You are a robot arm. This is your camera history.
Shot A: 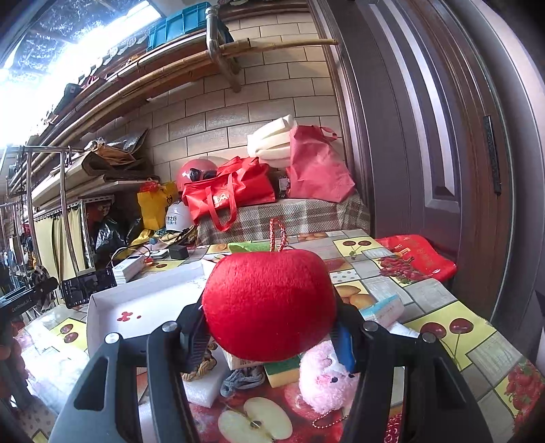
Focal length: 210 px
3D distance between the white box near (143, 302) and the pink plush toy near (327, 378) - 393 mm
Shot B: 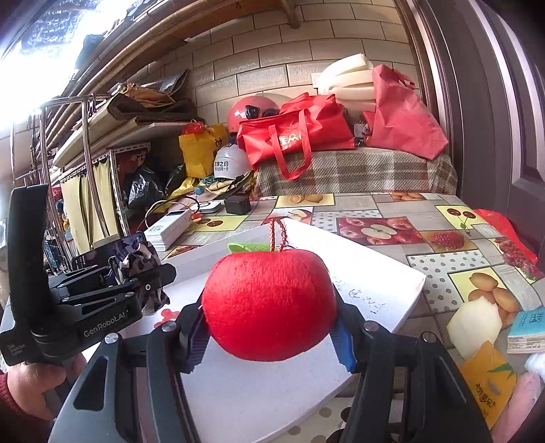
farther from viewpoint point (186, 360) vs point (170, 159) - Point (170, 159)
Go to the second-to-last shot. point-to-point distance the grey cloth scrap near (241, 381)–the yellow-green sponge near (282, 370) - 43 mm
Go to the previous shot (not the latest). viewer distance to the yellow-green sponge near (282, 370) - 175 mm
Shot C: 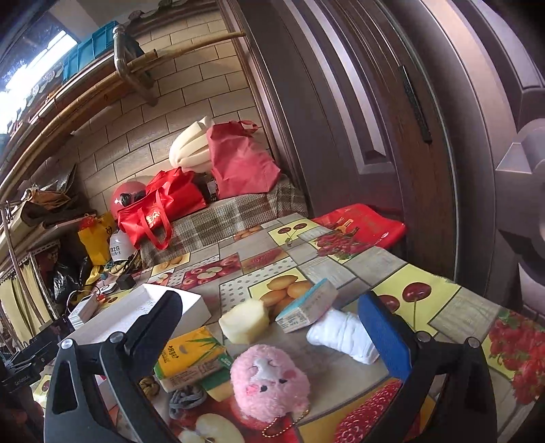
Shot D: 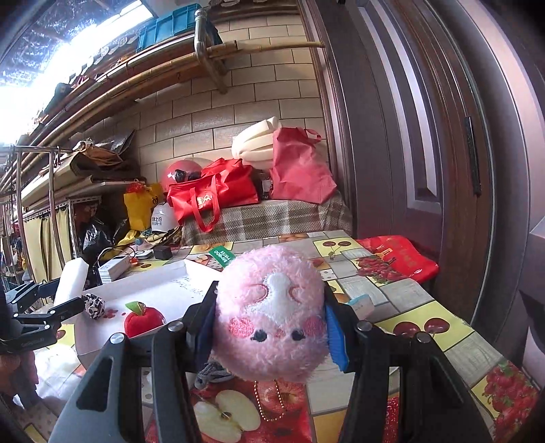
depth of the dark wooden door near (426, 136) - 489 mm
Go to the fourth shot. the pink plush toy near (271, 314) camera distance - 84 mm
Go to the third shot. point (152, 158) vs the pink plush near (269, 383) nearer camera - The pink plush near (269, 383)
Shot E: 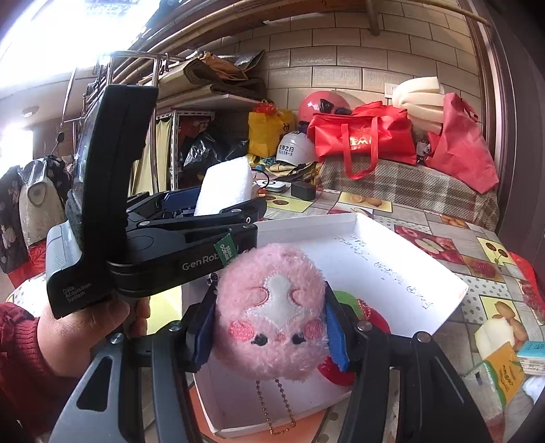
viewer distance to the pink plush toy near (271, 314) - 85 mm
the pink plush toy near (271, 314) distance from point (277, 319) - 4 mm
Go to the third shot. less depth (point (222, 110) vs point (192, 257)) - Point (192, 257)
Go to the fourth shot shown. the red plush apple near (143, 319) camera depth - 234 mm
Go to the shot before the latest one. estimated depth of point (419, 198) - 597 mm
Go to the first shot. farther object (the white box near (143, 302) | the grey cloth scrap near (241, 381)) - The white box
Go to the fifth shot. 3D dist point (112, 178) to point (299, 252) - 96 mm
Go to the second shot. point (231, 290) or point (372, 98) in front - Point (231, 290)
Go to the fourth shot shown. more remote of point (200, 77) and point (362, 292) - Point (200, 77)
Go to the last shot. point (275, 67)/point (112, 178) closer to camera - Point (112, 178)
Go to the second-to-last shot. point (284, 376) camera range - 81 mm
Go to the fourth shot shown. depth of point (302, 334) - 84 mm
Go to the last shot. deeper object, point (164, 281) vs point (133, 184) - Point (133, 184)
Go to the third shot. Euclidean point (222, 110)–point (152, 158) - 490 mm
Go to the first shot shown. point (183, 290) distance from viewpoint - 427 mm
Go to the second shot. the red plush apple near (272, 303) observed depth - 79 mm
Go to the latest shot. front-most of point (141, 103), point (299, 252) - Point (141, 103)
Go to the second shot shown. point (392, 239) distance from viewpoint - 320 mm
